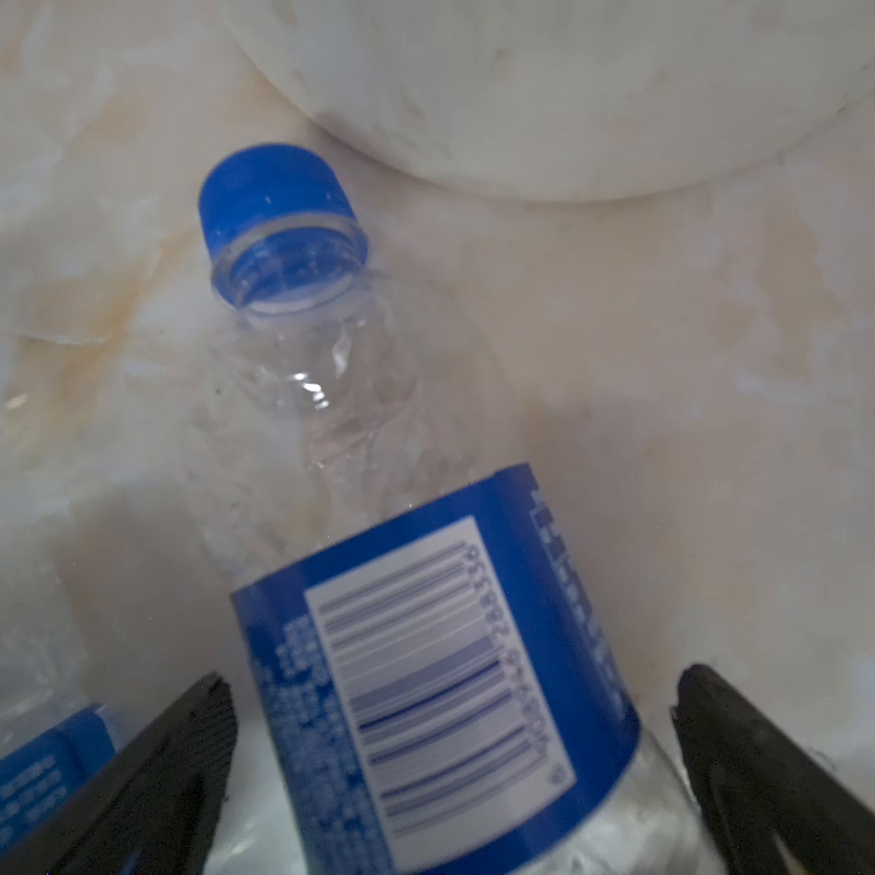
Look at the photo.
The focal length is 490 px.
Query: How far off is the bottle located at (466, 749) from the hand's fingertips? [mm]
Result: 36 millimeters
